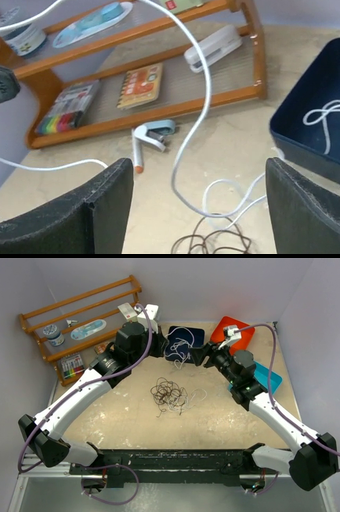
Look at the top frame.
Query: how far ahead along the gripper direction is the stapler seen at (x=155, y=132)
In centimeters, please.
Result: 27.4
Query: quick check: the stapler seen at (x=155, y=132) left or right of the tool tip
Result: left
